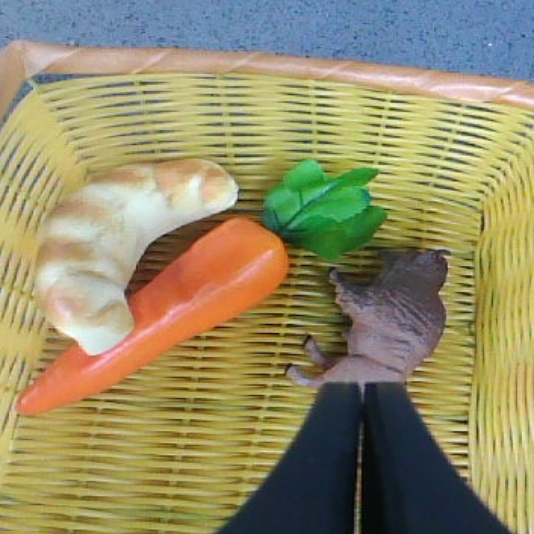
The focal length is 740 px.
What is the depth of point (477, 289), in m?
0.390
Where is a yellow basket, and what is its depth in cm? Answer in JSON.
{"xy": [24, 524], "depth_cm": 33.4}
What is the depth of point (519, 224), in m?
0.375
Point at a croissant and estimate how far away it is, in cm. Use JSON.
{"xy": [96, 235], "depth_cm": 34.0}
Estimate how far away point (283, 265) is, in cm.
36.1
